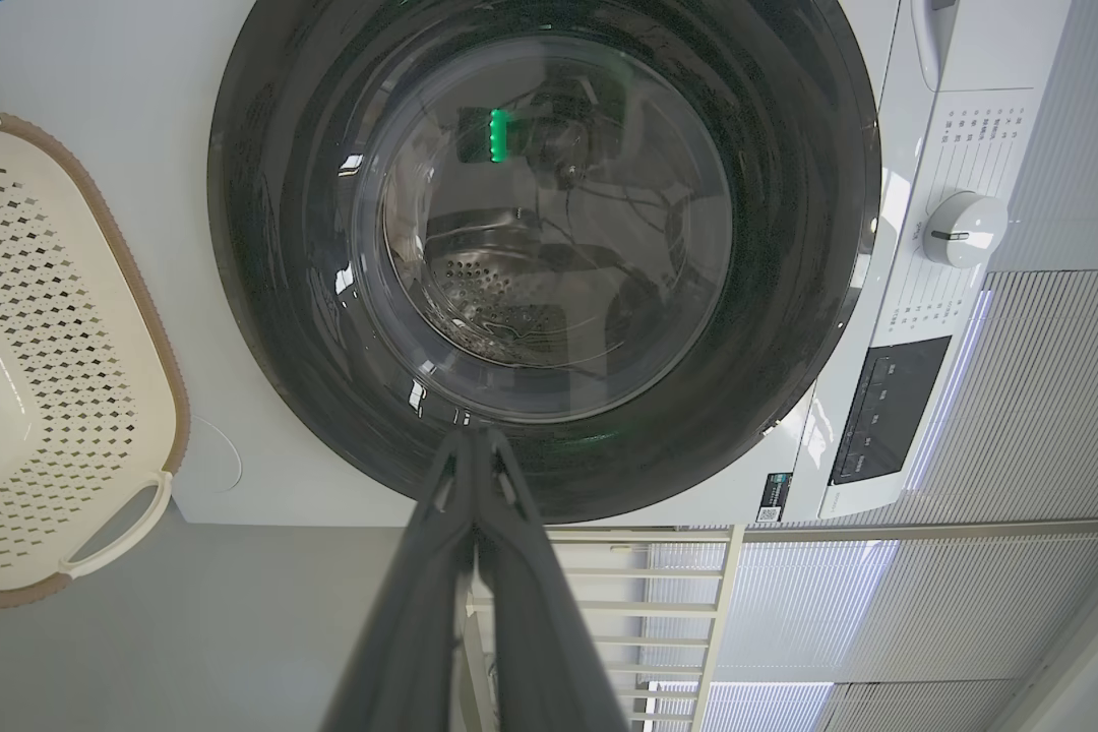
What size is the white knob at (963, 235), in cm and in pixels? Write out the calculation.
Actual size ≈ 4.8 cm
Edge pixels: (955, 266), (976, 194)
Size in pixels = √((976 - 955)² + (266 - 194)²) = 75 px
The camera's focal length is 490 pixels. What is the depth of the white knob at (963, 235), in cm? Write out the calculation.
Depth = focal length · actual size / size in pixels = 490 · 4.8 / 75 = 31.4 cm
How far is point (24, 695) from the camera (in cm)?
38.6
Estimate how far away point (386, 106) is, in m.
0.344
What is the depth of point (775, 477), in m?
0.421
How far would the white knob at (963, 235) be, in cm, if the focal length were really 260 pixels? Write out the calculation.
Depth = focal length · actual size / size in pixels = 260 · 4.8 / 75 = 16.6 cm
